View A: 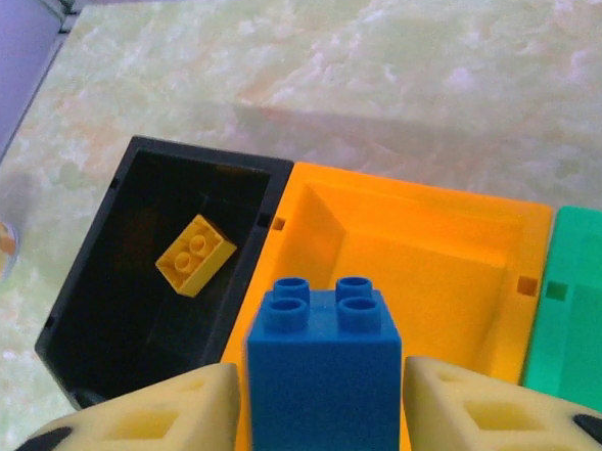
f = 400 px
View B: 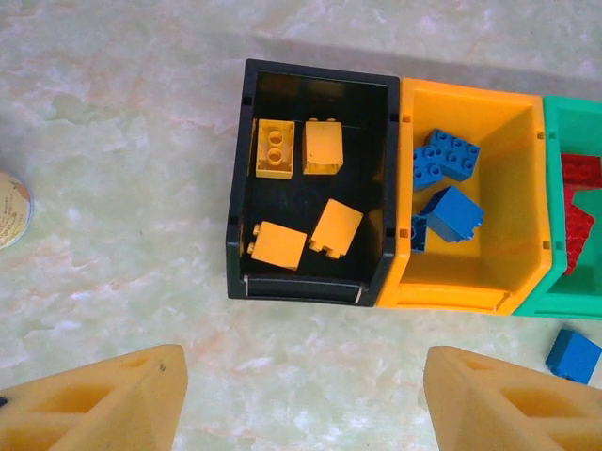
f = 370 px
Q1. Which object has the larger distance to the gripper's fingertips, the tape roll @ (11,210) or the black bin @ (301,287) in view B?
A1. The tape roll.

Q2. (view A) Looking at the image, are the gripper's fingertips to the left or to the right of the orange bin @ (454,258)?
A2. Left.

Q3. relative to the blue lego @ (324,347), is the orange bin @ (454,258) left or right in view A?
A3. Right.

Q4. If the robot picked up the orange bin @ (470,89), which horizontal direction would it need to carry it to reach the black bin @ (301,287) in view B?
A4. Left.

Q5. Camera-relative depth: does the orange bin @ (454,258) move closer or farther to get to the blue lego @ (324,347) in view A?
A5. Closer.

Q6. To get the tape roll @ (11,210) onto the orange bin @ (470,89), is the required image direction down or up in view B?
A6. Up.

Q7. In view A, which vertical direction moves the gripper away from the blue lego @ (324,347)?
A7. Down.

